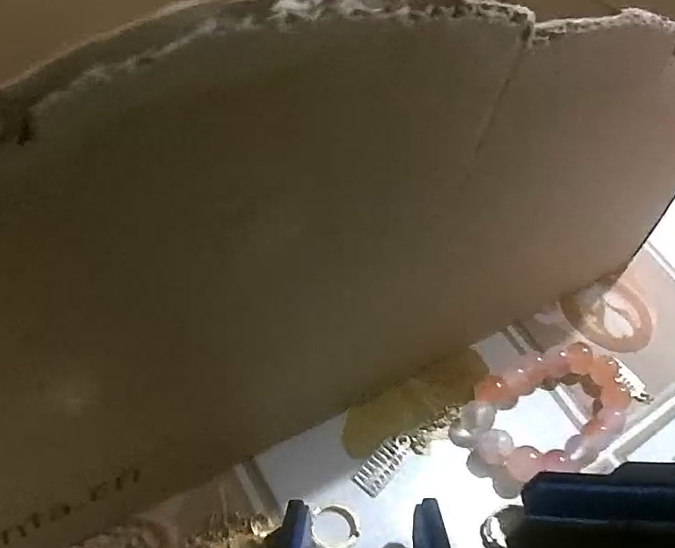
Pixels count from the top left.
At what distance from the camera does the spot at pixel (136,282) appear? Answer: 0.066 meters
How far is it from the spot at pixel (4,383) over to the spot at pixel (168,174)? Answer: 0.035 meters
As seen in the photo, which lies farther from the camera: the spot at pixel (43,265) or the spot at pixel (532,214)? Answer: the spot at pixel (532,214)
